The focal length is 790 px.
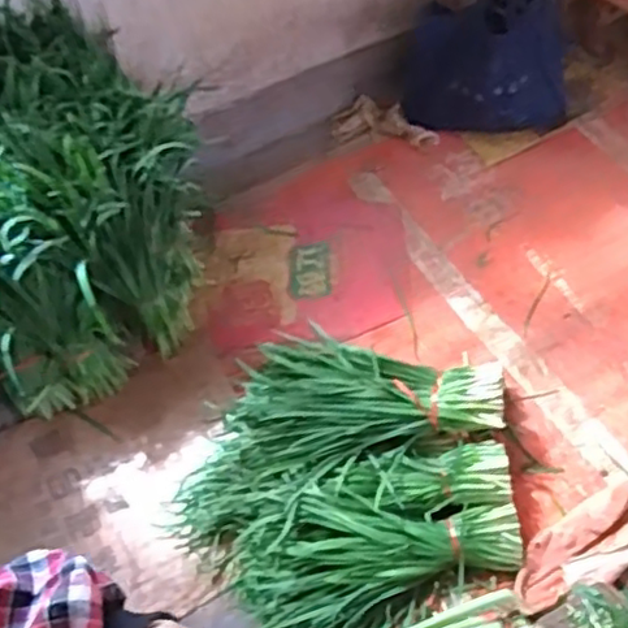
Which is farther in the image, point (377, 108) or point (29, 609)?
point (377, 108)

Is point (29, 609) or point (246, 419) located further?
point (246, 419)

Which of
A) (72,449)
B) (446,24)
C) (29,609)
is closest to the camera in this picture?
(29,609)

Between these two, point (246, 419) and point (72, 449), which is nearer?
point (246, 419)

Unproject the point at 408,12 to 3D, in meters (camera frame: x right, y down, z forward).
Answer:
(0.217, -0.636, 1.814)

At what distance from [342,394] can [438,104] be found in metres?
0.825

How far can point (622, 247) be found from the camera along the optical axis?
63.25 inches

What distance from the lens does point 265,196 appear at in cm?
182.5

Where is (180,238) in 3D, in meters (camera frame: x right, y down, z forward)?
(-0.243, -0.133, 1.622)

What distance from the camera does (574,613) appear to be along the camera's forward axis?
1.034 m

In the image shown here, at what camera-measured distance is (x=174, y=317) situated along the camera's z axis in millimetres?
1576

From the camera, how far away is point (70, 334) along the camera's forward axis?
1.472 metres

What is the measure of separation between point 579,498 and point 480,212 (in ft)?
2.382

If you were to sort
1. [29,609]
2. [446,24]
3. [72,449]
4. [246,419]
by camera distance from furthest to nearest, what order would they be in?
[446,24], [72,449], [246,419], [29,609]

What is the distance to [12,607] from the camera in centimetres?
38.6

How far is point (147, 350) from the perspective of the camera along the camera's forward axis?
61.89 inches

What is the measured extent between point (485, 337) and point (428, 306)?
0.148m

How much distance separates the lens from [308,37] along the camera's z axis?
1.864 m

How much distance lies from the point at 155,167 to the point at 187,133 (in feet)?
0.263

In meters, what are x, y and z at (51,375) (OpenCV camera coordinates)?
(-0.450, 0.117, 1.496)

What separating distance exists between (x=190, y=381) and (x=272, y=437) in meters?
0.316

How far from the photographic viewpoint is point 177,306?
1.582m

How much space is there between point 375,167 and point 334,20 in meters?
0.316
